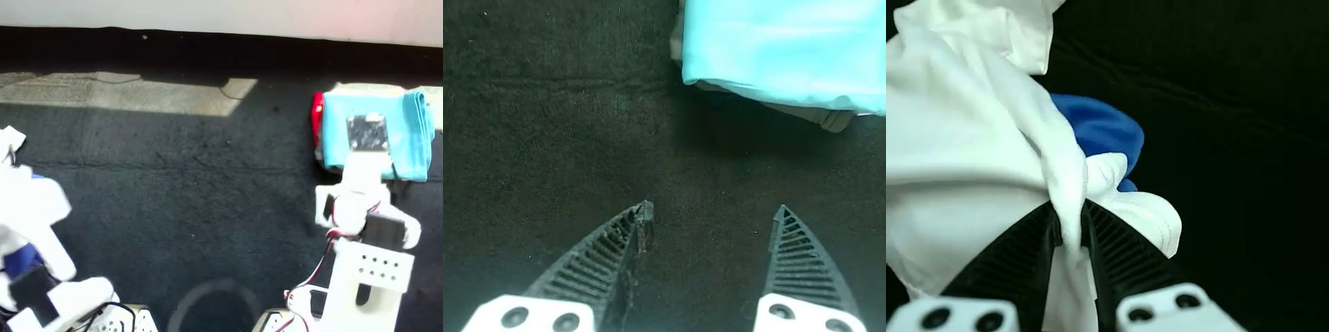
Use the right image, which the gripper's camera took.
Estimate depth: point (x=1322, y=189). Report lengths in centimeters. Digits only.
22.1
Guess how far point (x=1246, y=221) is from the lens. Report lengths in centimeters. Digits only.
22.9
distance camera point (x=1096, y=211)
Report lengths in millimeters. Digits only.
130
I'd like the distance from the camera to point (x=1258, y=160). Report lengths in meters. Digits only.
0.223
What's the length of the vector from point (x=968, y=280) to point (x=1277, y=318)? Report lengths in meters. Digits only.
0.238
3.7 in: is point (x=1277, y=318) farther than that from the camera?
Yes
